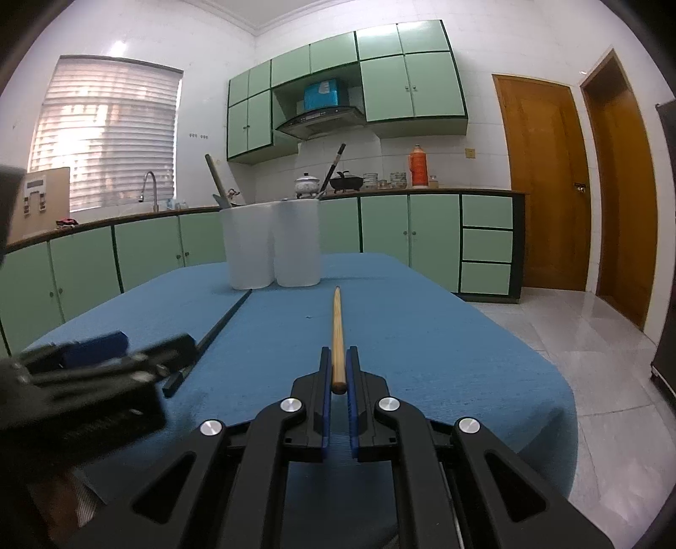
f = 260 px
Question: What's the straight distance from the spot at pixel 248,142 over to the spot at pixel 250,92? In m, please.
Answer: About 0.61 meters.

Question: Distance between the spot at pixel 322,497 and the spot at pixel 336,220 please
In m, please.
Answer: roughly 1.96 meters

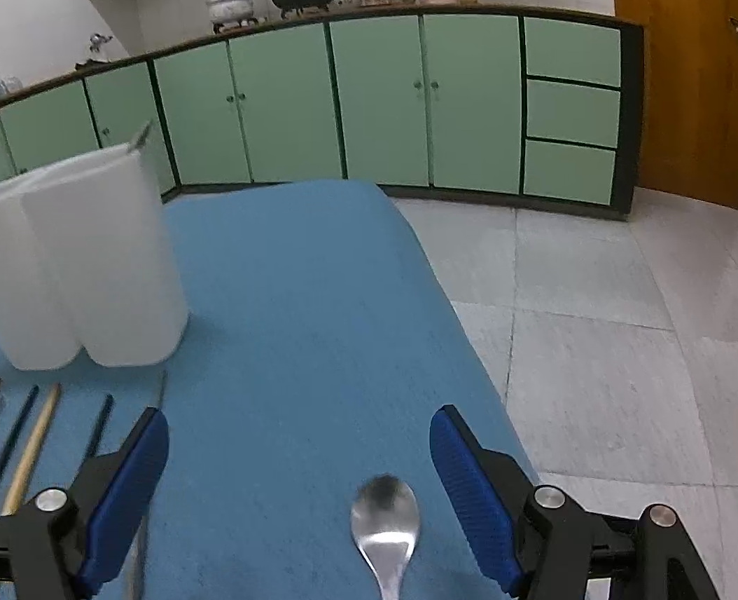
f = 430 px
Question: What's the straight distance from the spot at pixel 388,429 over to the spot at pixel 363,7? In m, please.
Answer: About 1.67 meters.

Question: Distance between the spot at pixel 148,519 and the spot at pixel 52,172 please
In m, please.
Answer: roughly 0.20 meters

